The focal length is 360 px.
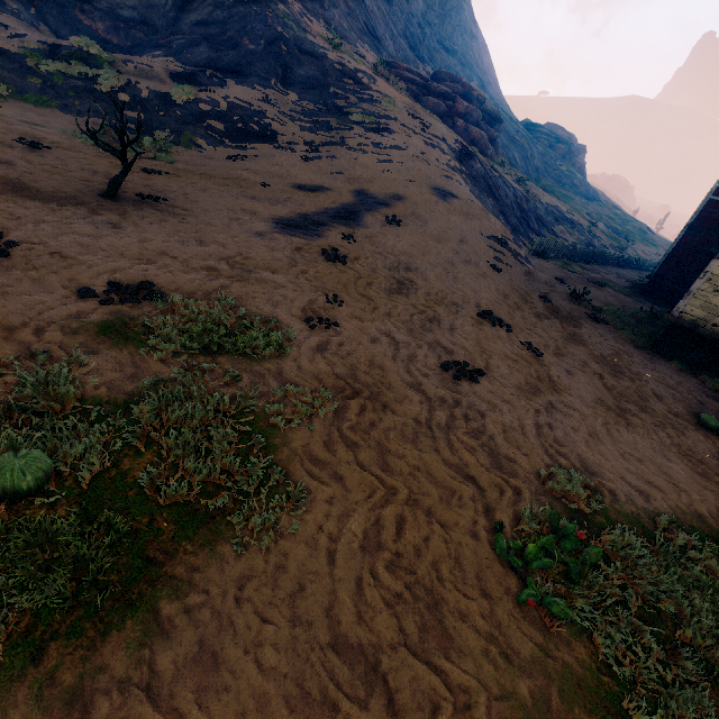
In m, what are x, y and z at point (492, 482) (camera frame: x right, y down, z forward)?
(1.35, 1.24, 3.63)

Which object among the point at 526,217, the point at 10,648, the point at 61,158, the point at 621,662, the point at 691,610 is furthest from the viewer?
the point at 526,217

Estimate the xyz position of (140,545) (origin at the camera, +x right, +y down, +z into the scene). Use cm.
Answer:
(-136, 116, 224)

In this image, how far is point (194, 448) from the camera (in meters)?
2.96

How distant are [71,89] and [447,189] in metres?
15.5

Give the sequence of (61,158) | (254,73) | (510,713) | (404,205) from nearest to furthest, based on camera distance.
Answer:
(510,713)
(61,158)
(404,205)
(254,73)

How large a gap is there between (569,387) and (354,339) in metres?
4.00

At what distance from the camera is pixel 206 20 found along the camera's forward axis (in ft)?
64.0

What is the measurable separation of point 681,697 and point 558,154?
71.9 metres

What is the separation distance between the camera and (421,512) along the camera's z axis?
10.1 ft

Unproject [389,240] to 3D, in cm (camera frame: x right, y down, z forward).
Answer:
(86, -343, 1040)

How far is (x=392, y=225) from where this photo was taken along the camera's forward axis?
11438 mm

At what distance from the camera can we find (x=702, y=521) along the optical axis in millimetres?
4215

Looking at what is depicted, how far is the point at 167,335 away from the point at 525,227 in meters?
27.1

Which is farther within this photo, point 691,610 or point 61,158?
point 61,158

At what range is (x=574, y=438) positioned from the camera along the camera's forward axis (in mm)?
4875

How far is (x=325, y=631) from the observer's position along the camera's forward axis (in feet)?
7.01

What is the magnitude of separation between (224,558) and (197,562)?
159 mm

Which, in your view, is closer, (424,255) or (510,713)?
(510,713)

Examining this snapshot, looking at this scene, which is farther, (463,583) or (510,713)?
(463,583)

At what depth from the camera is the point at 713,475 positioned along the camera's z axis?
17.0 ft

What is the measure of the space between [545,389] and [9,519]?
6.46 m

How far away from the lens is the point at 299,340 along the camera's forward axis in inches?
193
